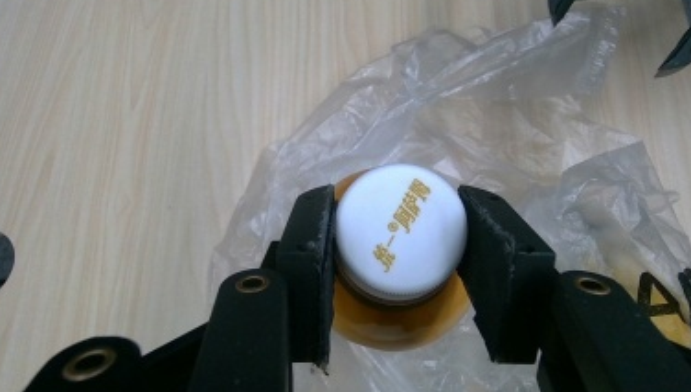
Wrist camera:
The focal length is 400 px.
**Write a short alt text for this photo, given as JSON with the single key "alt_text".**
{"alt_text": "A black gripper around a white-capped, orange-brown container, with a crumpled clear plastic bag on a light wood-grain surface."}

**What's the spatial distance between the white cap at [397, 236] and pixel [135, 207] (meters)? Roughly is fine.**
Roughly 0.25 metres.

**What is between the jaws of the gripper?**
A white cap on an orange-brown container

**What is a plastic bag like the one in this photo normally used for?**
It is normally used for holding or carrying items.

